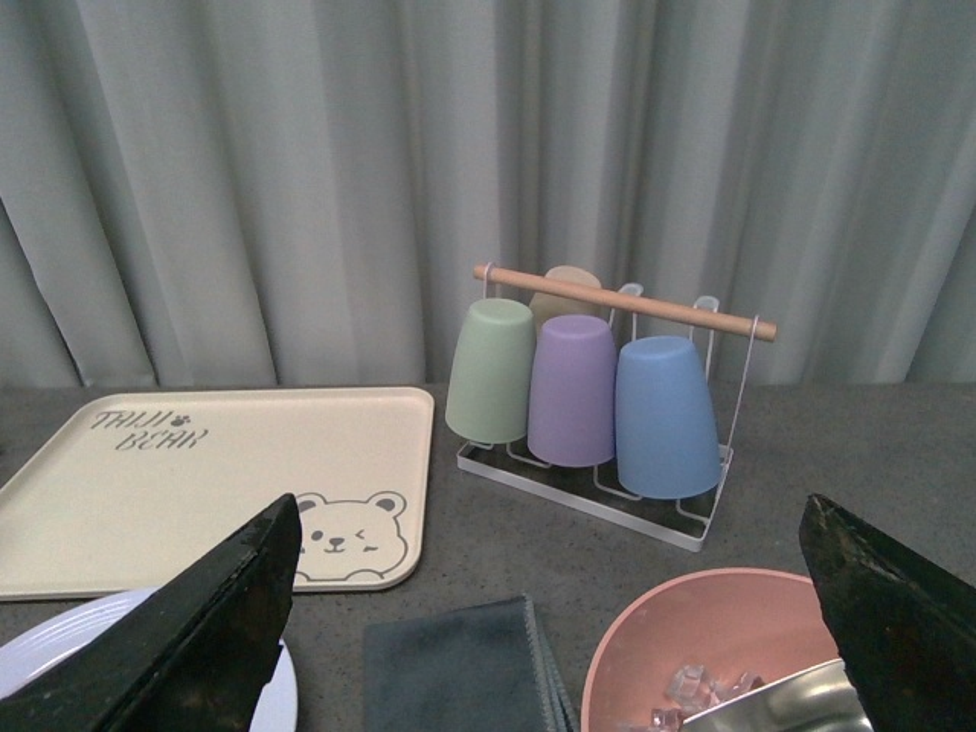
how do i move the hand so it points straight at the pink bowl at pixel [671, 658], left/right and up/down
I'd say 9.6 cm to the right and 24.6 cm down.
Say the depth of the pink bowl at pixel [671, 658].
It's 34.7 cm away.
